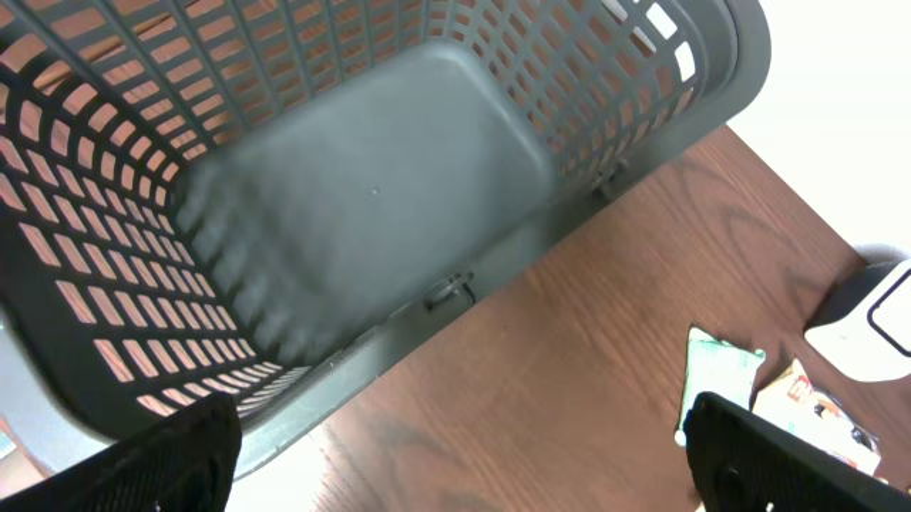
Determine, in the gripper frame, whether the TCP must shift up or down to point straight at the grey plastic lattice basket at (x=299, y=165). down
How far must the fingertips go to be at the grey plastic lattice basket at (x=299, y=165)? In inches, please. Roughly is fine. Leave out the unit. 17
